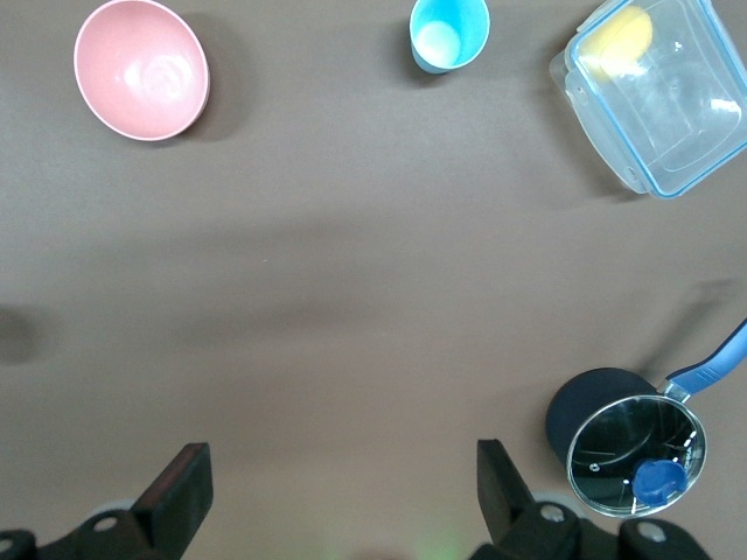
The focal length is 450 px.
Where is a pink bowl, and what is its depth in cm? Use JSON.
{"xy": [141, 64], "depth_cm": 49.3}
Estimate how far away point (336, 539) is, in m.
0.669
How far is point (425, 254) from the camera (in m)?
0.562
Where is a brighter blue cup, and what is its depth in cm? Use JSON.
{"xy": [449, 29], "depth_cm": 49.7}
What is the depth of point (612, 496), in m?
0.580
